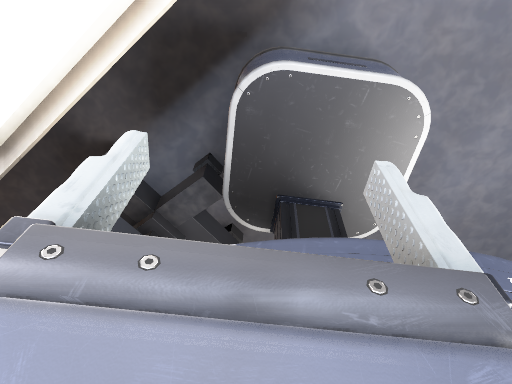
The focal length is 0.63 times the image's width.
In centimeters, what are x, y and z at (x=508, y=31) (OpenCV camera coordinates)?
(67.5, -42.9, 87.1)

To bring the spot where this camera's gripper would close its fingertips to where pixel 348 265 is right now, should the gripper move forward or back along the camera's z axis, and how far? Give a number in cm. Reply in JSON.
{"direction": "back", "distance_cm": 8.6}

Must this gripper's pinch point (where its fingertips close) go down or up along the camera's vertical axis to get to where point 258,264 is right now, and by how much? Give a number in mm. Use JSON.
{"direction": "down", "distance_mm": 30}

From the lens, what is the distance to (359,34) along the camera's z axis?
0.888 meters

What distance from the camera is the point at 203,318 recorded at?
0.202 feet

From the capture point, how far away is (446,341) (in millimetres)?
65

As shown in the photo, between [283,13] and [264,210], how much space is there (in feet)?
1.742

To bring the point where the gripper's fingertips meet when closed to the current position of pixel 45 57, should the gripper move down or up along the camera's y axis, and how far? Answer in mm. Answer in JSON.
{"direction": "up", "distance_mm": 85}

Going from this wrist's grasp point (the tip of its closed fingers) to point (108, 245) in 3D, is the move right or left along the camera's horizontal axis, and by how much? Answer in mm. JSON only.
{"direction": "left", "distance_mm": 35}

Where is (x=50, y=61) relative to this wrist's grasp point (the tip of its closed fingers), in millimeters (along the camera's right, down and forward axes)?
(-154, -82, 77)

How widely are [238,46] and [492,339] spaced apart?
96.2 cm

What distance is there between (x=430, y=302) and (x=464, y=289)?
0.011 m

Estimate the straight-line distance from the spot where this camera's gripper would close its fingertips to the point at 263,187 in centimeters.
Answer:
70.7

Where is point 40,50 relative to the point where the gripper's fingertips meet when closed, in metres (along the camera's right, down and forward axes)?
(-0.159, -0.089, 0.073)

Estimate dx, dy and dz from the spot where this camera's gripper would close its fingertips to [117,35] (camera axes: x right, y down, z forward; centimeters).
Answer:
(-11.9, -11.8, 11.2)

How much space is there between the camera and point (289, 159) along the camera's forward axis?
0.822m

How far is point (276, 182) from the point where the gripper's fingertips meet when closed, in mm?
699

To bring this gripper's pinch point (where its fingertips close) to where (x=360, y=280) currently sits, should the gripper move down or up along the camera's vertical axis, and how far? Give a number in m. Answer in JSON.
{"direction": "down", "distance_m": 0.034}

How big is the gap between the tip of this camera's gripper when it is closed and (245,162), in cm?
67.1

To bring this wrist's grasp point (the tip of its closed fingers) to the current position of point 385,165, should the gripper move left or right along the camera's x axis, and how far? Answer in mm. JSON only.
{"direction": "right", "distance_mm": 59}
